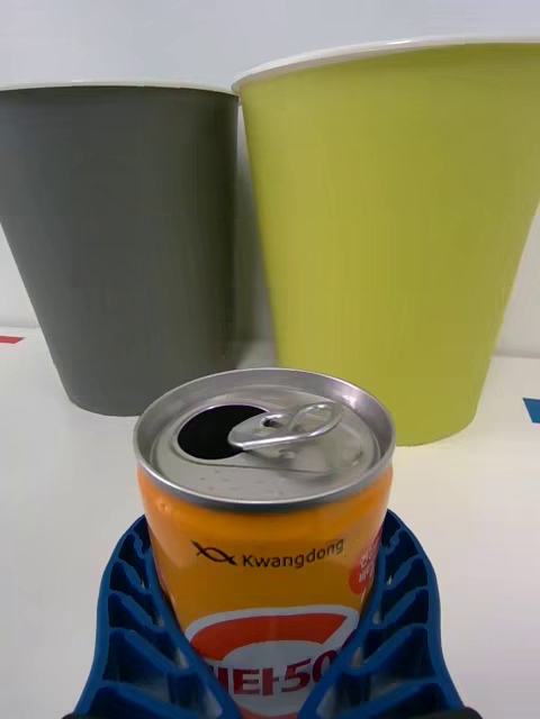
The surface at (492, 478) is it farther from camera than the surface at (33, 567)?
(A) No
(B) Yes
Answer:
B
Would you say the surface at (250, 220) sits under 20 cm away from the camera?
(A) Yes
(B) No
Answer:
B
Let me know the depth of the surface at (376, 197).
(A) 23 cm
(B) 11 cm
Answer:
A
